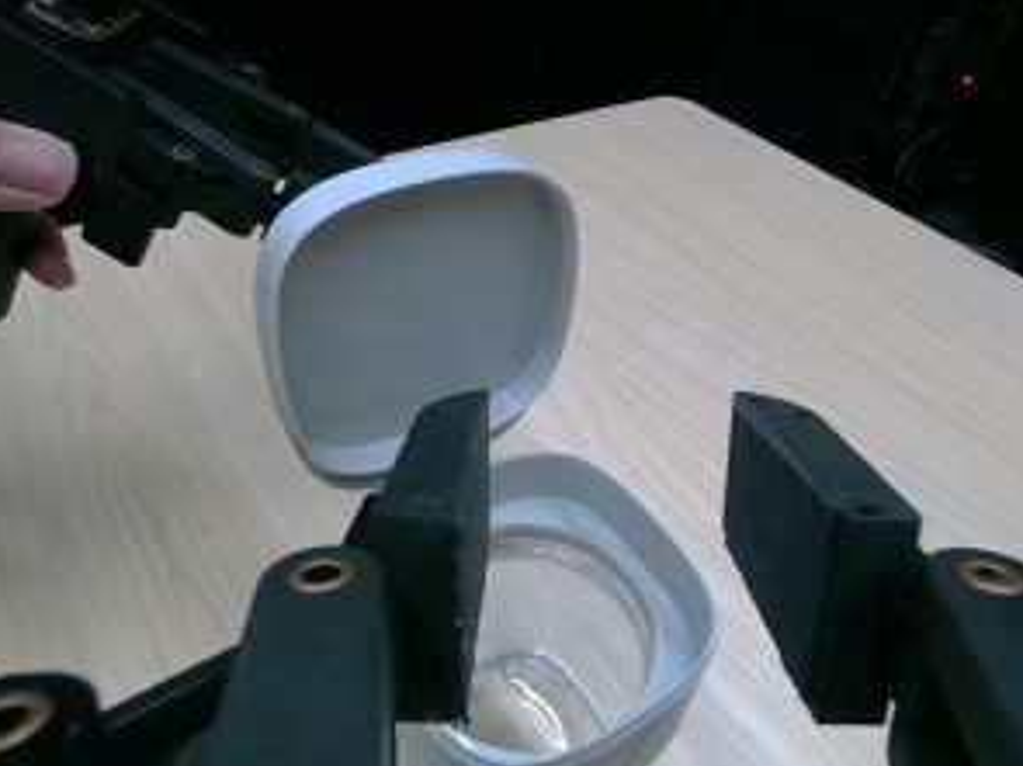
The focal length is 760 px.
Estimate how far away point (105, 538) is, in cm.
28.3
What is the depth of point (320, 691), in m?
0.058
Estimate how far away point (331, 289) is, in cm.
15.7
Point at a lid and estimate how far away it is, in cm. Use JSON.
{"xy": [417, 261], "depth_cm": 16.5}
